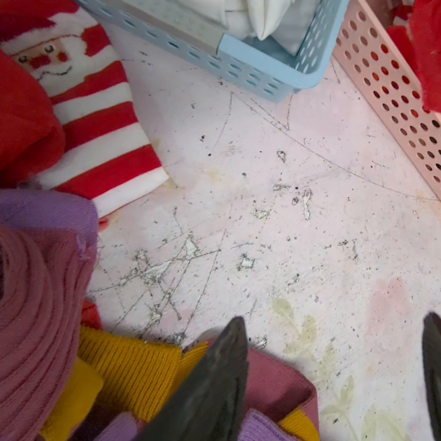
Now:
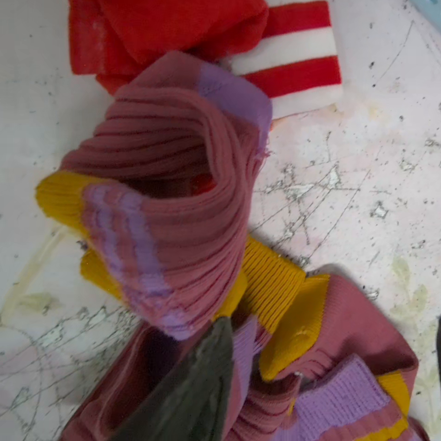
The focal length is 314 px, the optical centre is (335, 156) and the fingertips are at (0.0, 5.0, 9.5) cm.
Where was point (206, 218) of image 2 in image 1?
out of view
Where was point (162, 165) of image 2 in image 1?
out of view
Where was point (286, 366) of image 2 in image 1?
out of view
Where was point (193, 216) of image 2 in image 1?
out of view
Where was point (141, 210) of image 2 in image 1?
out of view
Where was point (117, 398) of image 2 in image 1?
out of view
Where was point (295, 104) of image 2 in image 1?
[120, 197]
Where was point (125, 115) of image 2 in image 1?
out of view
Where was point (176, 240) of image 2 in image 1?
out of view
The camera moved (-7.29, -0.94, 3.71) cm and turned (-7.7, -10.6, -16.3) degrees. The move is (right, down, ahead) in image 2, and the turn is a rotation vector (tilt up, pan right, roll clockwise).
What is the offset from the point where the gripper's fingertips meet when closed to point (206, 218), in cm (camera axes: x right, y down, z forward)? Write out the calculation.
Same point in image 1: out of view, so can't triangulate
Estimated depth ≈ 11.0 cm
Right of the camera ≈ -4.5 cm
Down from the camera ≈ 2.0 cm
Offset = (right, down, depth) - fingertips = (-4.5, 2.0, 11.0) - (0.0, 5.0, 9.5) = (-4.5, -3.0, 1.5) cm
Between the fingers? no
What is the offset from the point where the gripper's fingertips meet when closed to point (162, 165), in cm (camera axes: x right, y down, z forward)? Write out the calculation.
Same point in image 1: out of view, so can't triangulate
Estimated depth ≈ 16.0 cm
Right of the camera = (x - centre x) × depth / focal length = (162 - 335) × 16.0 / 314 = -8.8 cm
Down from the camera = (y - centre y) × depth / focal length = (165 - 156) × 16.0 / 314 = 0.5 cm
Offset = (right, down, depth) - fingertips = (-8.8, 0.5, 16.0) - (0.0, 5.0, 9.5) = (-8.8, -4.5, 6.5) cm
Between the fingers? no
